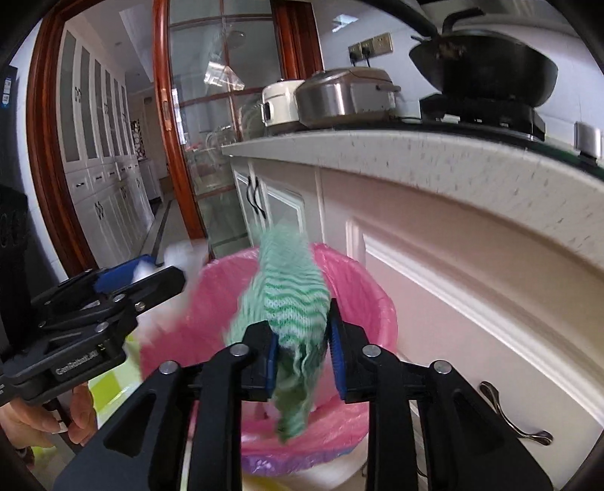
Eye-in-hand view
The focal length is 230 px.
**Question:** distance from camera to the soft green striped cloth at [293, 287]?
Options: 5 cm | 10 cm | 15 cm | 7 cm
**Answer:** 10 cm

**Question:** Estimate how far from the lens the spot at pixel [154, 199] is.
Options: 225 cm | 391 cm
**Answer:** 391 cm

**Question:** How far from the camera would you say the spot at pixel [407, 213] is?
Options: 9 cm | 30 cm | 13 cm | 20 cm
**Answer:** 20 cm

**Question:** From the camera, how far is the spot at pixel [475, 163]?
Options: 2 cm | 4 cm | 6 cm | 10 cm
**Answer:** 10 cm

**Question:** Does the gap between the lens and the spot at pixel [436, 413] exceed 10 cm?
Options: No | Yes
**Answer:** No

